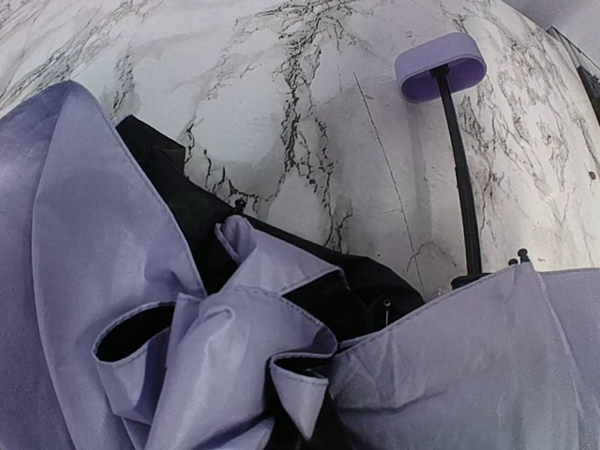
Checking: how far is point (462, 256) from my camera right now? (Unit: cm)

14.3

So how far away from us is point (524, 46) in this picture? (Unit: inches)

10.2

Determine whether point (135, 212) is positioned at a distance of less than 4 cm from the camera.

no

